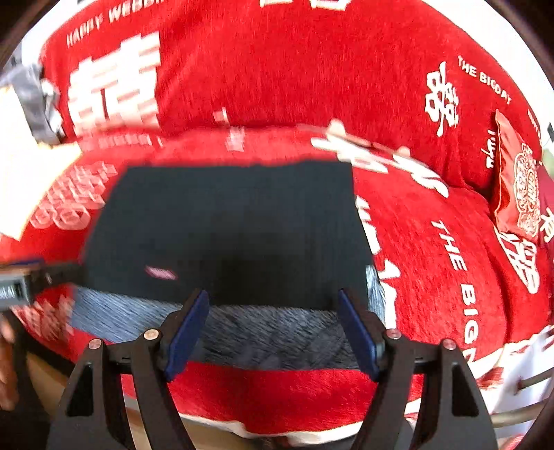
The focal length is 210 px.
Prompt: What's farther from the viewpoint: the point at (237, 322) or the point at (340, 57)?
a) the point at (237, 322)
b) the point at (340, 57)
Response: b

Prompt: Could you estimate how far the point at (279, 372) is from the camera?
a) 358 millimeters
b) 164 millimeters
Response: b

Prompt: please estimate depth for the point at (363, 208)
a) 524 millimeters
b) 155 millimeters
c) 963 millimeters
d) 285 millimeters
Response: d

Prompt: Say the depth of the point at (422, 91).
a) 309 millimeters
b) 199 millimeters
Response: a

